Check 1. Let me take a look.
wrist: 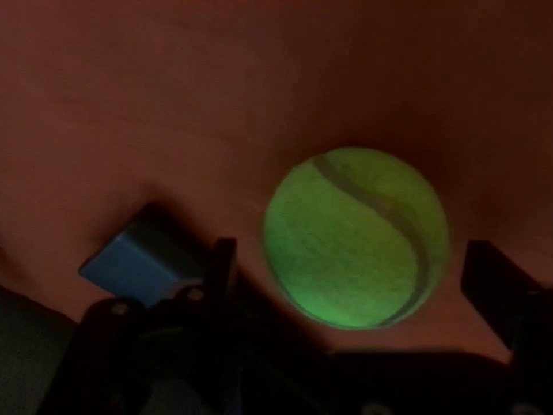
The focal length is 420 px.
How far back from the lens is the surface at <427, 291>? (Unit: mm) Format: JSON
{"value_mm": 134}
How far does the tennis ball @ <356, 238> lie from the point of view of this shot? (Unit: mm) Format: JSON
{"value_mm": 121}
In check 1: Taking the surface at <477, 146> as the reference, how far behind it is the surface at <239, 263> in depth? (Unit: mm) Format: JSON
{"value_mm": 34}
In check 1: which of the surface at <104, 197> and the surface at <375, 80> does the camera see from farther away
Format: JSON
{"value": "surface at <104, 197>"}
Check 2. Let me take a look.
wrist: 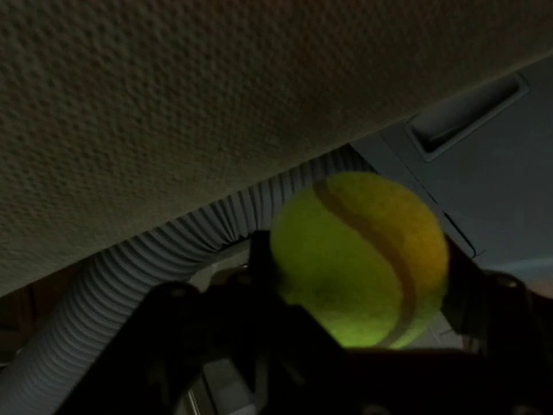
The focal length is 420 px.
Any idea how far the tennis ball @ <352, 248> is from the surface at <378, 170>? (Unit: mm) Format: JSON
{"value_mm": 359}
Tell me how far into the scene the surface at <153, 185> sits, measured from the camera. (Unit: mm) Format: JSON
{"value_mm": 154}
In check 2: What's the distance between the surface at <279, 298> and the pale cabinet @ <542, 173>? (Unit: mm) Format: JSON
{"value_mm": 373}
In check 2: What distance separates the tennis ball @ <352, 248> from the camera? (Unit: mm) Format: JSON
{"value_mm": 130}
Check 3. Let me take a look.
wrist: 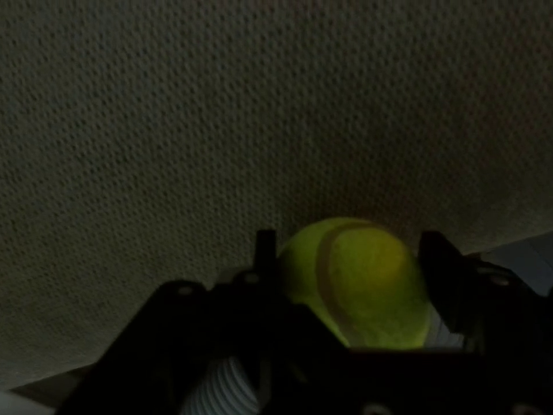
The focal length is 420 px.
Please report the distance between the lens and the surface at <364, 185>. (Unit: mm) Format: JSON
{"value_mm": 172}
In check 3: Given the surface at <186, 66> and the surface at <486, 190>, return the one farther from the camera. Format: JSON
{"value": "surface at <486, 190>"}
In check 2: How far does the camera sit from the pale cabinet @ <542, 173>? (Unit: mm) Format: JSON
{"value_mm": 391}
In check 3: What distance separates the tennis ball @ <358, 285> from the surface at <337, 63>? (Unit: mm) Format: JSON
{"value_mm": 75}
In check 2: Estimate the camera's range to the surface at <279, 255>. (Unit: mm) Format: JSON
{"value_mm": 139}
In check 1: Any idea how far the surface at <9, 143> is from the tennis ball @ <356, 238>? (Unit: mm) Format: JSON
{"value_mm": 158}
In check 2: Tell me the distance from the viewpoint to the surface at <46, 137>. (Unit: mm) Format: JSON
{"value_mm": 114}
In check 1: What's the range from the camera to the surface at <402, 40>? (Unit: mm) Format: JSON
{"value_mm": 135}
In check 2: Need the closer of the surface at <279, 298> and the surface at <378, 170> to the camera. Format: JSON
{"value": "surface at <279, 298>"}
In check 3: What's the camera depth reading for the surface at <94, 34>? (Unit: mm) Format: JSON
{"value_mm": 144}
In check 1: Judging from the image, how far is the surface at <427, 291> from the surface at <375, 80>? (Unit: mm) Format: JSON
{"value_mm": 70}
